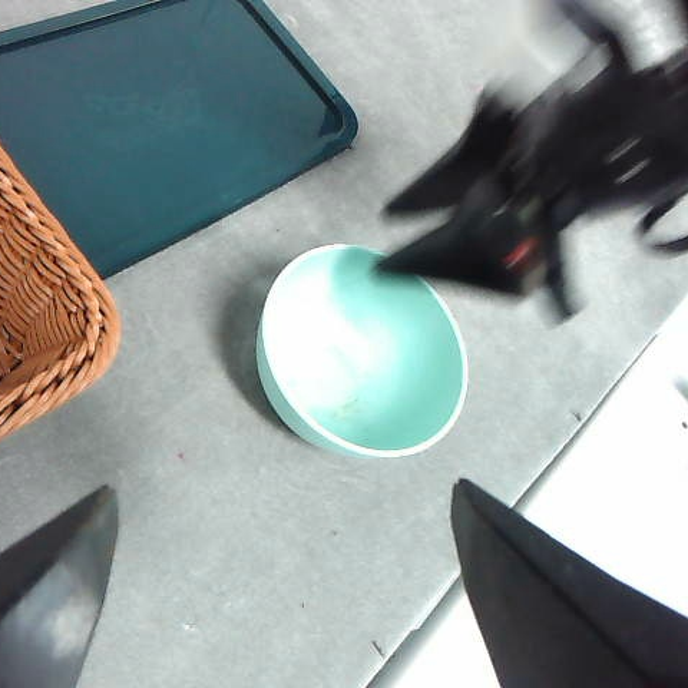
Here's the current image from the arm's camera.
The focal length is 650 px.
For the TCP to aim directly at the dark tray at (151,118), the required in-plane correction is 3.4 inches left and 2.4 inches up.
Relative to the jaws, the side-to-side position of the wicker basket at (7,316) is 5.3 inches left.
I need to move sideways to line up with the bowl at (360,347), and the move is 1.8 inches right.
The fingertips would draw even with the wicker basket after a forward move of 7.6 inches.
